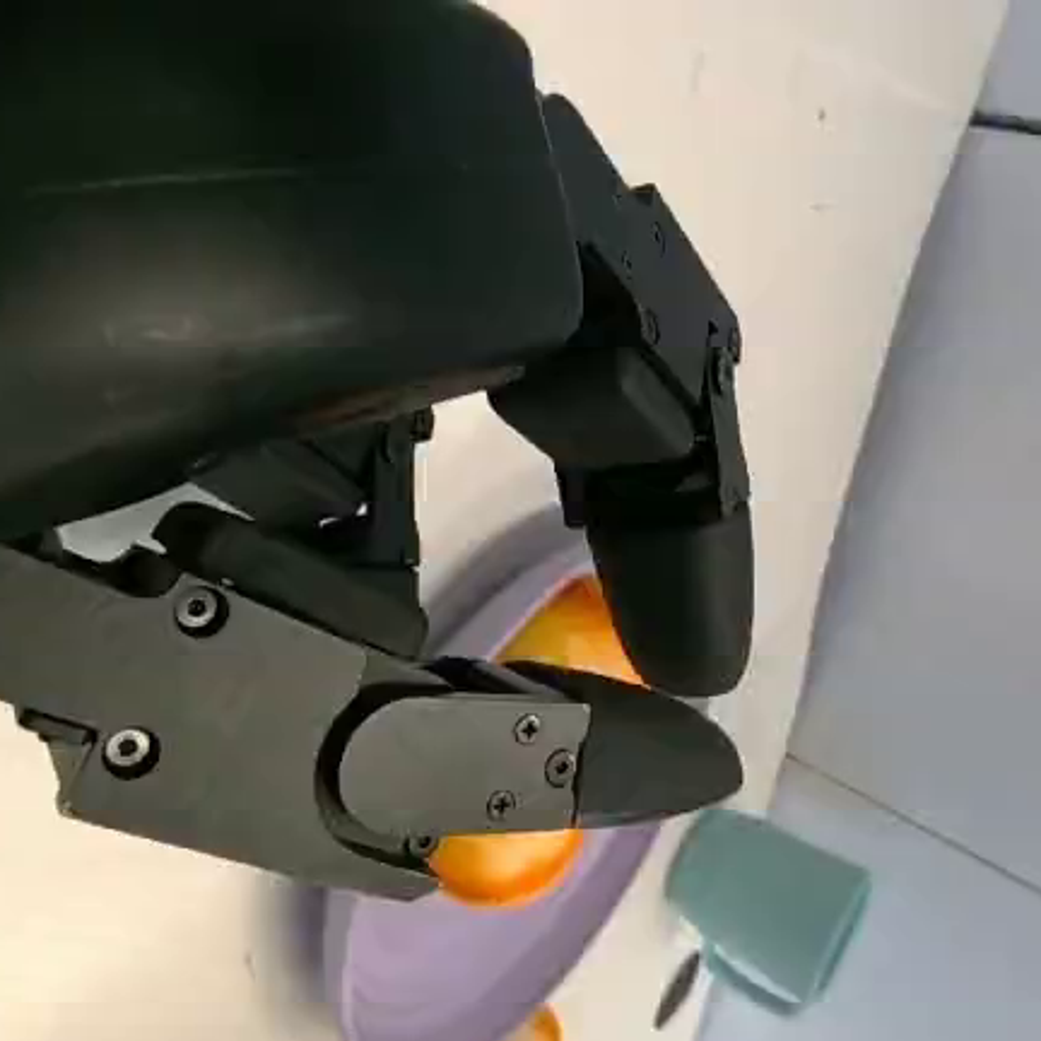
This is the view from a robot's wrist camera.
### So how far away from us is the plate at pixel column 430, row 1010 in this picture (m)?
About 0.331 m from the camera.

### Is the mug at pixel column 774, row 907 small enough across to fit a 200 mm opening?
yes

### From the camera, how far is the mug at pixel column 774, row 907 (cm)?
49.7 cm, roughly.

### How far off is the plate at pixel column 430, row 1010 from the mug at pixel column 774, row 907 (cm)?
I'd say 22.6 cm.

